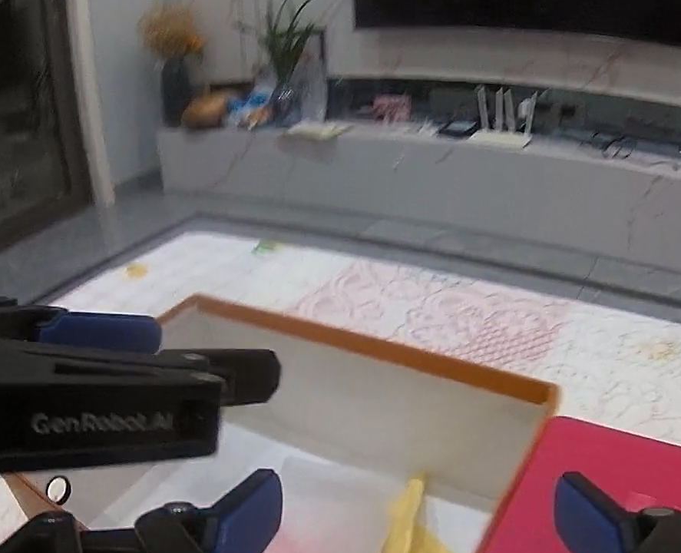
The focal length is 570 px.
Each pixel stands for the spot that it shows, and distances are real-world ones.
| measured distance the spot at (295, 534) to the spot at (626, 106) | 1.7 m. |
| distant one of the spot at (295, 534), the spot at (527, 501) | The spot at (295, 534). |
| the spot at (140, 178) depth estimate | 2.7 m. |
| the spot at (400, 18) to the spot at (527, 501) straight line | 1.9 m. |
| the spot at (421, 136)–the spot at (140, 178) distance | 1.5 m. |
